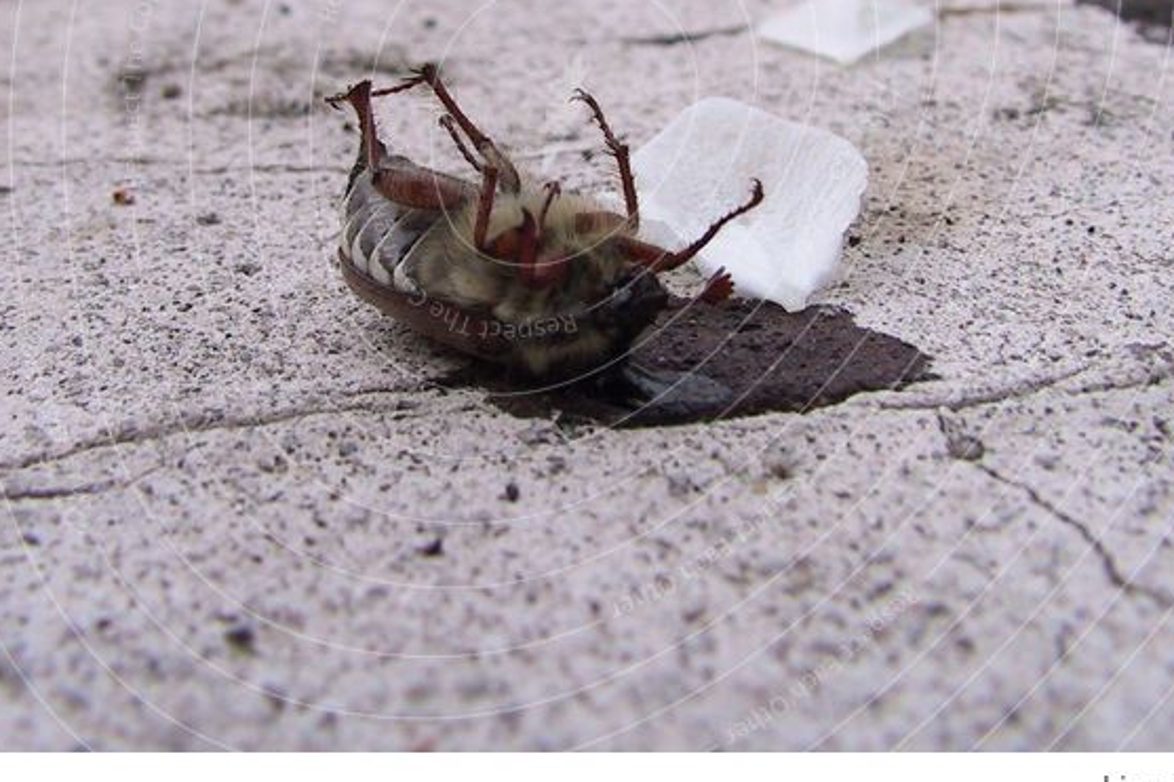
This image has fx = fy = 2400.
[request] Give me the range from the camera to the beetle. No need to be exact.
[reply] Looks like 16 centimeters.
